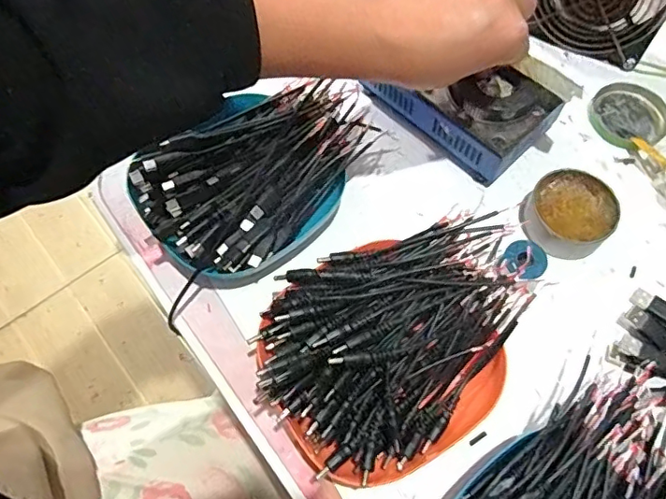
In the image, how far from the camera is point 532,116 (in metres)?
0.385

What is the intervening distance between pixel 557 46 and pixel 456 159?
0.163 meters

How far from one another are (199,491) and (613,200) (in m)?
0.380

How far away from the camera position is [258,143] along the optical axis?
15.14 inches

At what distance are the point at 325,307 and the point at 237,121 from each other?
0.163 metres

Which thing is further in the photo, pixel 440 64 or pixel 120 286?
pixel 120 286

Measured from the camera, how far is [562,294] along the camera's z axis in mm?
373

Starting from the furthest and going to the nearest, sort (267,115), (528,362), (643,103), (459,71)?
1. (643,103)
2. (267,115)
3. (528,362)
4. (459,71)

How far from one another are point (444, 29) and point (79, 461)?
395 mm

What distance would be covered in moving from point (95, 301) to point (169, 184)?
65.7 centimetres

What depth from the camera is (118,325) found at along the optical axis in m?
0.925

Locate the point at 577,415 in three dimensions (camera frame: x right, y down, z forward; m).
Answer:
(0.140, 0.095, 0.292)

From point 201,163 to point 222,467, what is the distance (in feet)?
0.763

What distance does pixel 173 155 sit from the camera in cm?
37.6

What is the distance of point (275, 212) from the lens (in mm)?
365

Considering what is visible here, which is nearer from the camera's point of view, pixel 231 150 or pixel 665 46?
pixel 231 150

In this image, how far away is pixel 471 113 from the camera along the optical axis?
1.300 feet

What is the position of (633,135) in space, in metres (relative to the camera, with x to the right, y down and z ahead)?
(0.256, -0.098, 0.431)

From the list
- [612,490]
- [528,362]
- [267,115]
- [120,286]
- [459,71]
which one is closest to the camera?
[612,490]

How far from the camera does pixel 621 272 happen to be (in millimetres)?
376

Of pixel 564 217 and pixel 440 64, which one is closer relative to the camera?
pixel 440 64

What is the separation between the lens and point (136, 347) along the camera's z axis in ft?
2.959

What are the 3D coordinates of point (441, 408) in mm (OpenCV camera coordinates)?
(67, 97, 318)
